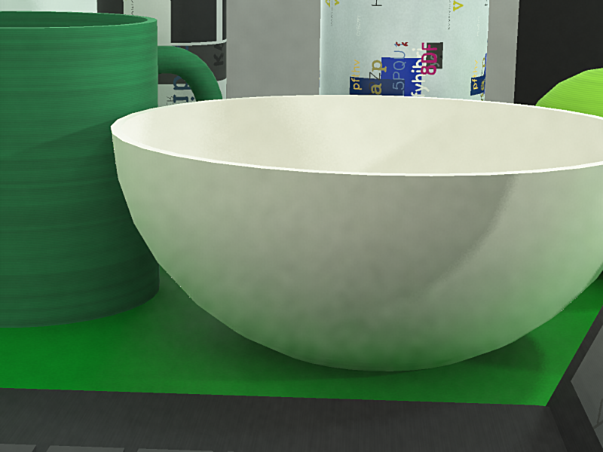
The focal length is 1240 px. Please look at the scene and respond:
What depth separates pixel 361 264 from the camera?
305 millimetres

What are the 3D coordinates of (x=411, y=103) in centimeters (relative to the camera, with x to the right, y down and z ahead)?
(3.9, -4.4, 44.5)

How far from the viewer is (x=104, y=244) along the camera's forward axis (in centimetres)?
39.4

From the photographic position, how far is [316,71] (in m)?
3.351

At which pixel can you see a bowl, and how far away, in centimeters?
[369,232], 29.9 centimeters

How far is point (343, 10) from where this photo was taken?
1.500ft

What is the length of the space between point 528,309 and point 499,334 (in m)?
0.012

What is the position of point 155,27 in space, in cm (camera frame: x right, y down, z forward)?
(-4.8, -6.5, 40.9)

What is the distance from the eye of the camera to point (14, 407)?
11.37 inches

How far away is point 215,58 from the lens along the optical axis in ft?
1.652

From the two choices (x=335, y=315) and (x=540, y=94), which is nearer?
(x=335, y=315)

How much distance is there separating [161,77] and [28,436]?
0.244 metres

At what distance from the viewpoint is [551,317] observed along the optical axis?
0.349m

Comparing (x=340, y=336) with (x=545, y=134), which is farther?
(x=545, y=134)

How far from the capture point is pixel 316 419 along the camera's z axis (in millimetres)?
284

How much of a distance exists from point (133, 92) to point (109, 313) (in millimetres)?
71

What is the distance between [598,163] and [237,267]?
0.096 metres

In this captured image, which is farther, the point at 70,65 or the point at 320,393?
the point at 70,65
